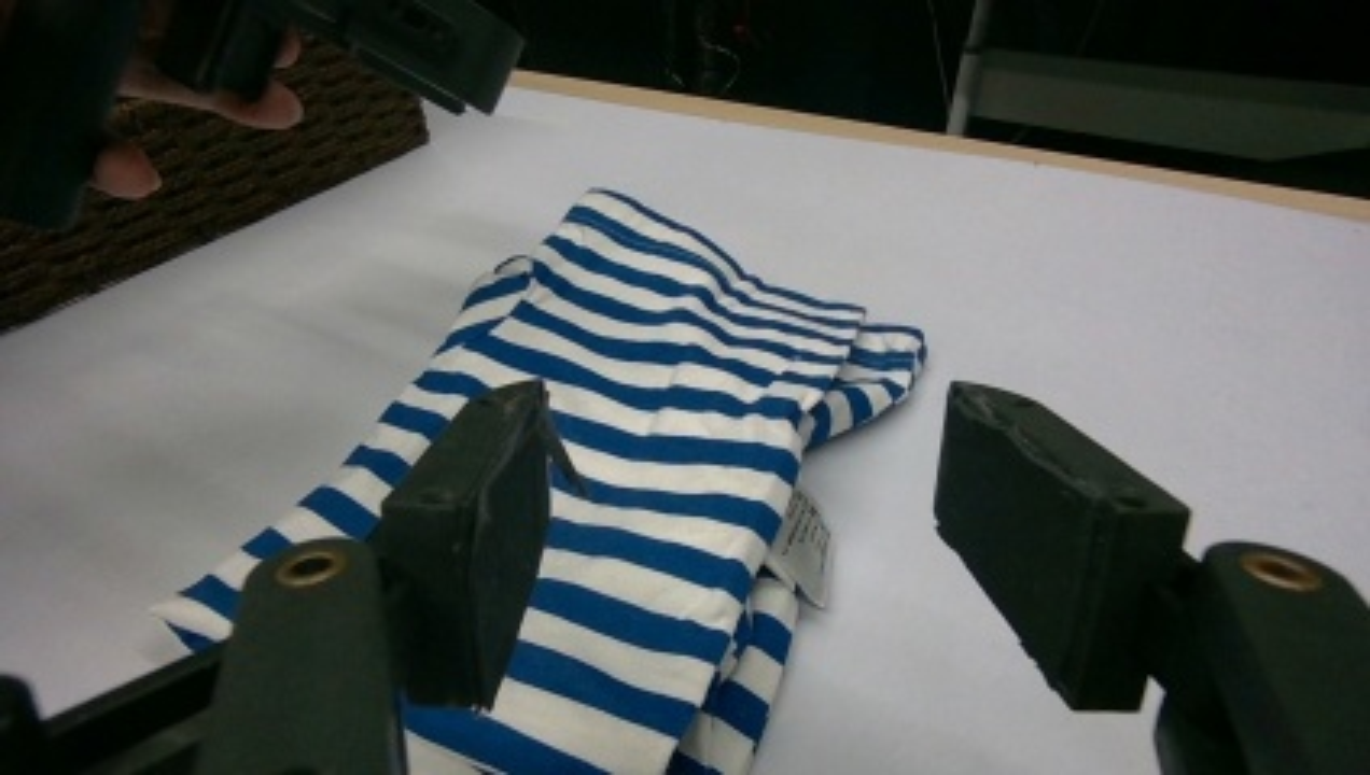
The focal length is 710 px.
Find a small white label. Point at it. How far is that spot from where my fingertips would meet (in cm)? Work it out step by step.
Where the fingertips would meet: at (739, 427), depth ≈ 11.2 cm
Small white label: at (802, 544), depth ≈ 19.0 cm
Forward = object depth - fingertip depth = 19.0 - 11.2 = 7.8 cm
Right of the fingertips ≈ 2.3 cm
Down from the fingertips ≈ 3.6 cm
Straight-line distance = √(forward² + right² + down²) = √(7.8² + 2.3² + 3.6²) = 8.9 cm
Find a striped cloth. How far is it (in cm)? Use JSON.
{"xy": [680, 421], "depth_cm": 21.2}
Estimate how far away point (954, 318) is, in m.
0.292
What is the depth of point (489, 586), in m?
0.073
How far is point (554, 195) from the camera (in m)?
0.396
